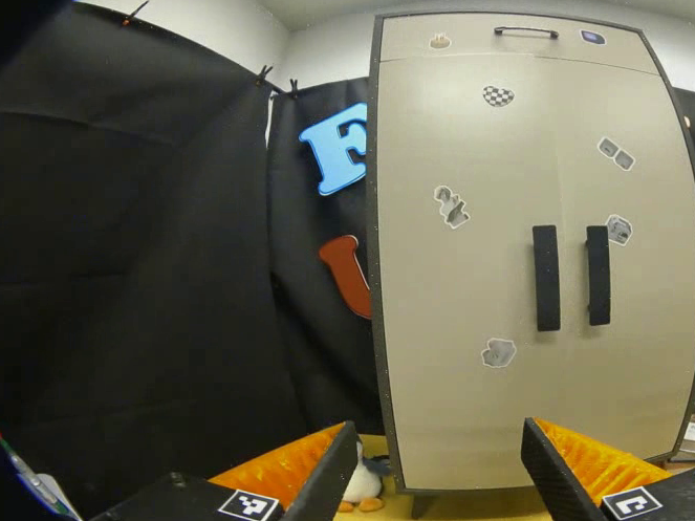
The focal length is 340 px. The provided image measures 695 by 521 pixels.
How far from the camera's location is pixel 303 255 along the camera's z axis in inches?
44.10

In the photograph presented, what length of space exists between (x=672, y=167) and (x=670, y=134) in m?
0.069

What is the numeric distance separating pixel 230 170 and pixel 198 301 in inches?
16.72

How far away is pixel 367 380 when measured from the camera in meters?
1.092

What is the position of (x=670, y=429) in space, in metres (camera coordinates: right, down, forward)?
(0.490, 0.316, 0.286)

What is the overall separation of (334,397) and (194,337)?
22.97 inches

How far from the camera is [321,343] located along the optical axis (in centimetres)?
112.5

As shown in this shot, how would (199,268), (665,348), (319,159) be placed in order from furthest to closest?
(319,159) > (199,268) > (665,348)

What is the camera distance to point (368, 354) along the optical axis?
1083 mm

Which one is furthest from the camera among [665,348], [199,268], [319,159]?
[319,159]

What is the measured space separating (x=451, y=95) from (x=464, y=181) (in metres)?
0.157

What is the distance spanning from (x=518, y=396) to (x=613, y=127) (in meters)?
0.470

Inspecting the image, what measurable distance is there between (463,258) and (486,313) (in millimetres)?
87

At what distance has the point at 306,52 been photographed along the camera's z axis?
146.6 centimetres

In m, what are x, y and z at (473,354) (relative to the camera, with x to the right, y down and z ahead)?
(0.159, 0.140, 0.404)

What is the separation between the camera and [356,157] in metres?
1.064

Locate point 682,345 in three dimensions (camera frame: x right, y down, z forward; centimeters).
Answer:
(47.2, 13.9, 29.4)

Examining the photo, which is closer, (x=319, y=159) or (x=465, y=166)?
(x=465, y=166)

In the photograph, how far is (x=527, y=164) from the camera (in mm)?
385

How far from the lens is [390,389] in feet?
1.439

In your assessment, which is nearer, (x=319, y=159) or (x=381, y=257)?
(x=381, y=257)

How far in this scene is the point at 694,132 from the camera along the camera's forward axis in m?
0.614

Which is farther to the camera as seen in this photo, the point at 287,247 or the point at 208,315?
the point at 287,247
